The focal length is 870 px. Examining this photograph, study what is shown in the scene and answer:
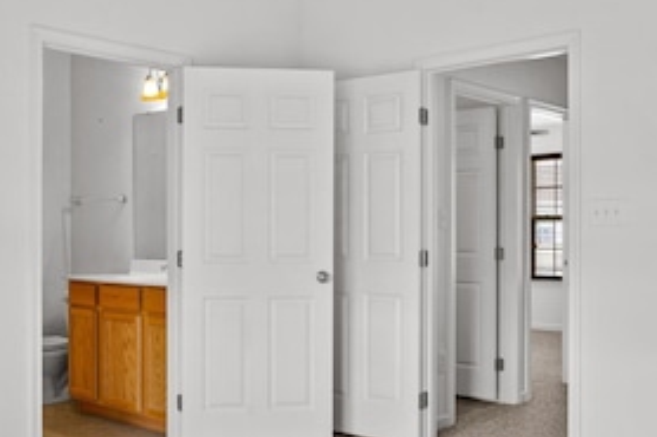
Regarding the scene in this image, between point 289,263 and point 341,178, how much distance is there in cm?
57

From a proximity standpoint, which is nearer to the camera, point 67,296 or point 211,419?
point 211,419

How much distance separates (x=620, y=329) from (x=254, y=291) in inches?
70.6

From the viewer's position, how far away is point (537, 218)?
1020 centimetres

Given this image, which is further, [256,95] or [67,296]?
[67,296]

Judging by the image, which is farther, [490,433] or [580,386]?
[490,433]

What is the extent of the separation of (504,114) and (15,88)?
3.21m

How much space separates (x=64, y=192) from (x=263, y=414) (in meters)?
2.64

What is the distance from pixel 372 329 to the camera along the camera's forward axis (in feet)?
15.3

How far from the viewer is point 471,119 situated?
585cm

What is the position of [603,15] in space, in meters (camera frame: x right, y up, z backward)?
(1.21, 0.90, -3.90)

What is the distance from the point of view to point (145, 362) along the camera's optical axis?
4875 millimetres

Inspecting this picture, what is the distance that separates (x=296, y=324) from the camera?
14.9ft

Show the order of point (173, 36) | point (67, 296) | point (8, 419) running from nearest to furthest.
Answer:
point (8, 419) < point (173, 36) < point (67, 296)

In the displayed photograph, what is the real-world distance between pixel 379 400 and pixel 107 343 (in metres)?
1.68

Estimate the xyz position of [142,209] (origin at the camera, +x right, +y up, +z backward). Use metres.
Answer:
(-1.30, 0.07, -6.05)

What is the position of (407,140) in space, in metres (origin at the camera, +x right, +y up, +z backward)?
(0.40, 0.40, -4.53)

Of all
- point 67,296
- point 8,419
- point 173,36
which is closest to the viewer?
point 8,419

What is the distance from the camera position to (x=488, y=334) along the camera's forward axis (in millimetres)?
5780

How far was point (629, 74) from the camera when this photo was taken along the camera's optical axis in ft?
12.5

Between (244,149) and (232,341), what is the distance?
994 mm

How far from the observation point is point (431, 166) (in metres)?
4.55

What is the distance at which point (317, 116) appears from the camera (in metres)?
4.60
